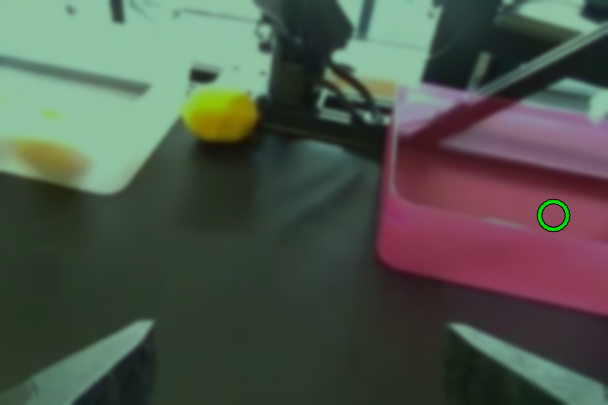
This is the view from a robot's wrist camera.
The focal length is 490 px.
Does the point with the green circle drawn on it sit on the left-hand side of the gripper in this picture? no
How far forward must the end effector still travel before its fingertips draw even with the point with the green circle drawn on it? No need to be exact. 0.33 meters
